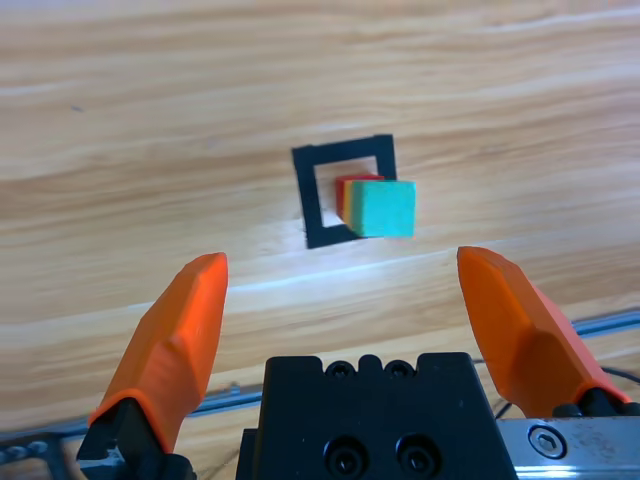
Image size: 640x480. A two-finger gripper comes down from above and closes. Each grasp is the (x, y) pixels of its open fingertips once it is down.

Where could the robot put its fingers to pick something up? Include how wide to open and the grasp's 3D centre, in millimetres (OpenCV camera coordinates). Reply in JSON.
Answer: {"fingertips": [[327, 216], [426, 192]], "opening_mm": 87, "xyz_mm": [49, -32, 329]}

